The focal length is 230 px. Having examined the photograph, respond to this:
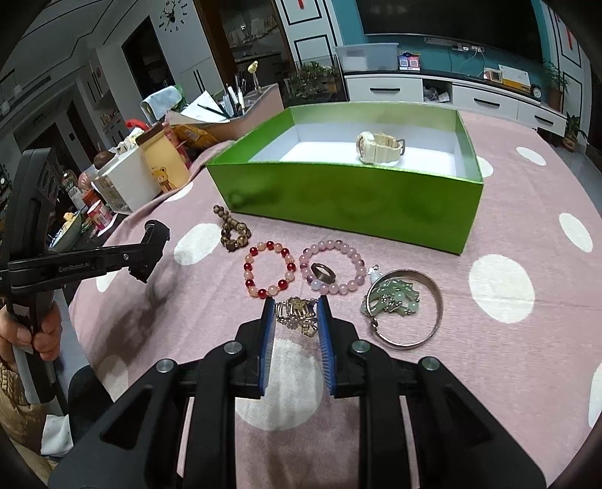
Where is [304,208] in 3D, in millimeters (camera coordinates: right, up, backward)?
(6, 34, -223)

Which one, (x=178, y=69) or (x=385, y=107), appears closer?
(x=385, y=107)

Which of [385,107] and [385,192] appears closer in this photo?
[385,192]

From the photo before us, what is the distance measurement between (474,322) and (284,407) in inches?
5.79

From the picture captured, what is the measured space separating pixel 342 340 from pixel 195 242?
0.796 ft

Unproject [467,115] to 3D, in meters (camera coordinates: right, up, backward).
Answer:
(0.401, 0.305, -0.373)

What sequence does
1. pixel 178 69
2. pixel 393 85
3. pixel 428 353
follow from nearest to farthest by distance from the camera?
pixel 428 353
pixel 393 85
pixel 178 69

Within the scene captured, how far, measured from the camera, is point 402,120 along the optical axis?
0.910 feet

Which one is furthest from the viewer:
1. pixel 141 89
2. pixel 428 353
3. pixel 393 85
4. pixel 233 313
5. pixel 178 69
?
pixel 141 89

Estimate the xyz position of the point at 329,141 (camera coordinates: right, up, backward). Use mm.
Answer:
(54, 176, -367)

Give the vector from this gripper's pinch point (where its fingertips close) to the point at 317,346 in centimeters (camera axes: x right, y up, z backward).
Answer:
(1.3, -3.5, -2.3)

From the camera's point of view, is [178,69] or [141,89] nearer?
[178,69]

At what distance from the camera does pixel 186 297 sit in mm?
213

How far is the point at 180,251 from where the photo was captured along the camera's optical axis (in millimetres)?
267

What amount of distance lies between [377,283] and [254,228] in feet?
0.49

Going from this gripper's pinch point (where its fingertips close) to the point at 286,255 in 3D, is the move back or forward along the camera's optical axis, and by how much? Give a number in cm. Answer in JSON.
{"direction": "forward", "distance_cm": 8.2}

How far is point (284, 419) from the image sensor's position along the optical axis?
4.68 inches

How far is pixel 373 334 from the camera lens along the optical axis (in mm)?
147

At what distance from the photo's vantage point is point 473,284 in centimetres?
14.5

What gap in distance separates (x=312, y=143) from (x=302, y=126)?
1.38 inches

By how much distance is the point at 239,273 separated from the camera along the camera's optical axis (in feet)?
0.71

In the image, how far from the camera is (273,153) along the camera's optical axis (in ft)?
1.13

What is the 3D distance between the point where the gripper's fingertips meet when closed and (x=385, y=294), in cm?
6.8

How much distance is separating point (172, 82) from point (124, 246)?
3381 millimetres

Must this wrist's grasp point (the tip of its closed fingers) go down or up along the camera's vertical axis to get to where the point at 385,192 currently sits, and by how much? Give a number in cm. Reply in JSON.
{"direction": "up", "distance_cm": 7.6}

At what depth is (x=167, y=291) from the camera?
0.735ft

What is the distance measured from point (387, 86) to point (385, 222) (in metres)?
1.75
